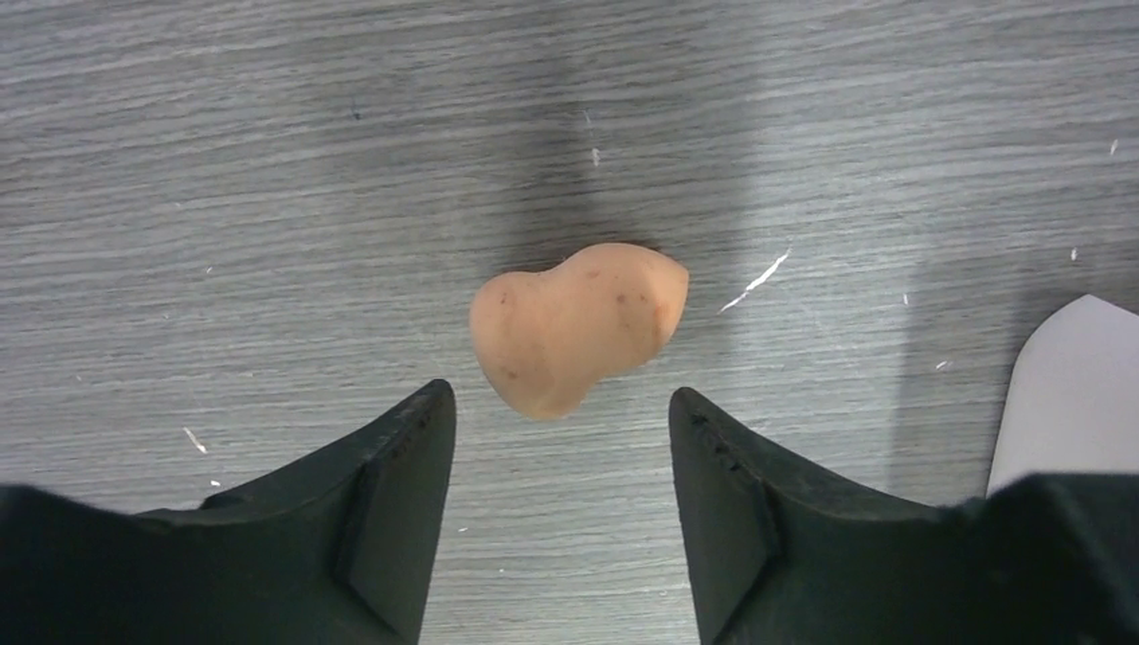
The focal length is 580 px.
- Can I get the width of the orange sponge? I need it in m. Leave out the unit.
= 0.030
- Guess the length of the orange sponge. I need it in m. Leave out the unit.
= 0.052
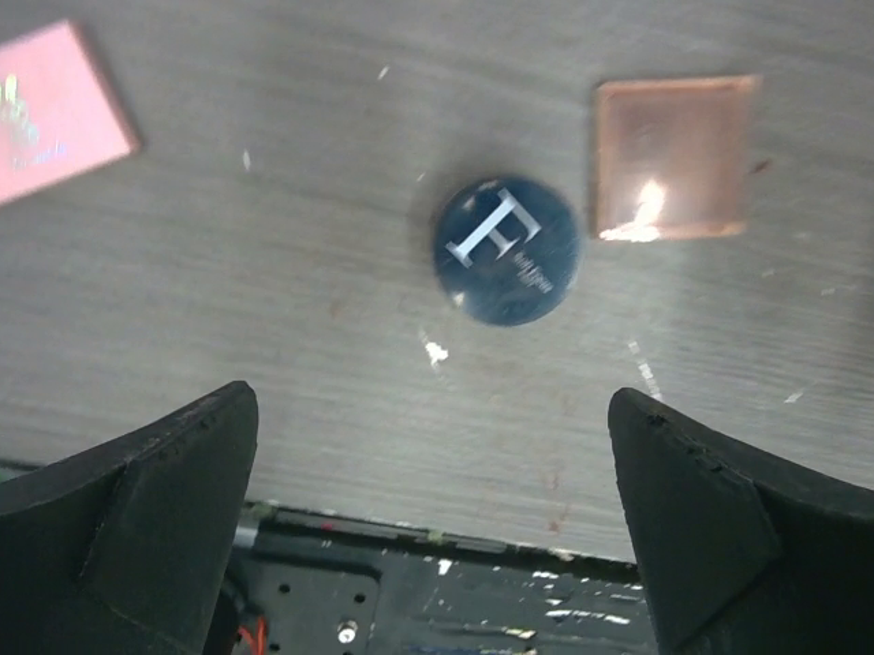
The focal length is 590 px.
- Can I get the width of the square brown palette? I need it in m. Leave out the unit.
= 0.072
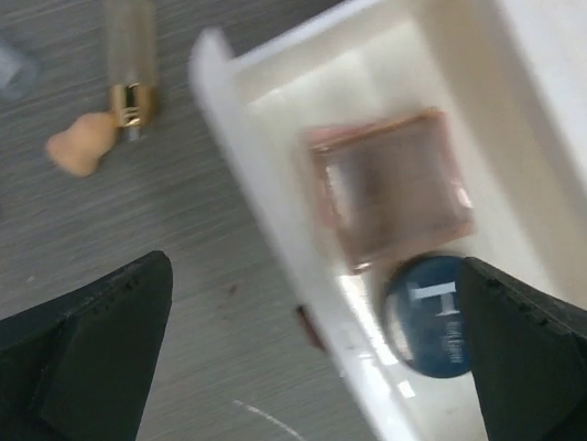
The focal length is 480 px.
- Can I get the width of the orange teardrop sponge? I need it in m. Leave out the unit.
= 0.033
